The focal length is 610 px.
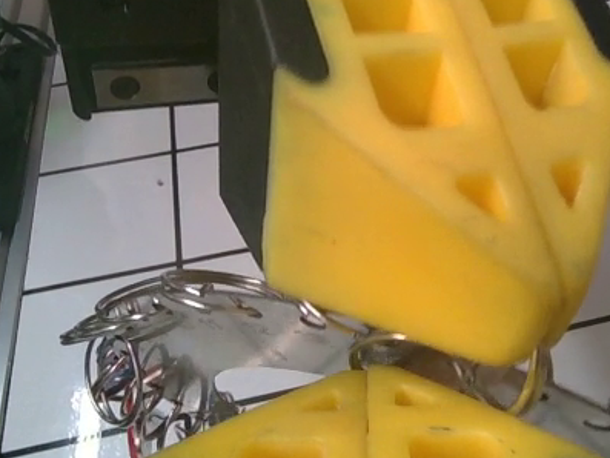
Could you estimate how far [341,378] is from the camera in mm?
87

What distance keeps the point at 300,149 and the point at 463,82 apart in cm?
2.1

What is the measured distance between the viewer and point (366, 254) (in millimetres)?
71

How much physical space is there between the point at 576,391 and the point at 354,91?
0.323 m

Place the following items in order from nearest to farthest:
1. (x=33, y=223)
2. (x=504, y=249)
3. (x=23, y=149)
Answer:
(x=504, y=249)
(x=33, y=223)
(x=23, y=149)

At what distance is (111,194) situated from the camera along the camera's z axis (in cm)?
44.0

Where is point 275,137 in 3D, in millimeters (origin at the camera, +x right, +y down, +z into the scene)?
(-3, -11, 70)

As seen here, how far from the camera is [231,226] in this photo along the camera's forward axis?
416 mm

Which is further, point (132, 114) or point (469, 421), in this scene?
point (132, 114)

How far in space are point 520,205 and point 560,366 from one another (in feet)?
1.030

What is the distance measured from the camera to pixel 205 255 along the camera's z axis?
1.327ft

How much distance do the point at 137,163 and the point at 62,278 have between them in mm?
101

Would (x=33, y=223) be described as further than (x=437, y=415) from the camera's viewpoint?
Yes

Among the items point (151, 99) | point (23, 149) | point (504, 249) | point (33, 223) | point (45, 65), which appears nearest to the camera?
point (504, 249)

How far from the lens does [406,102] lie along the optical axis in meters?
0.073

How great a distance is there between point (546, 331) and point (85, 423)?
0.331 metres

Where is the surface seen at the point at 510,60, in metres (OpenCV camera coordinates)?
(0.027, -0.022, 0.075)

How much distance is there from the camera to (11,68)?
0.515 meters

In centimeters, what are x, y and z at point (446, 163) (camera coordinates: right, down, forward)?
(1.5, -0.7, 6.4)

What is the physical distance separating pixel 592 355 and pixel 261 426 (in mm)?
321

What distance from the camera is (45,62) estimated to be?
533 mm

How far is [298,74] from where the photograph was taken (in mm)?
65

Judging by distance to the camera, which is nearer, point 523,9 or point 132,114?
point 523,9
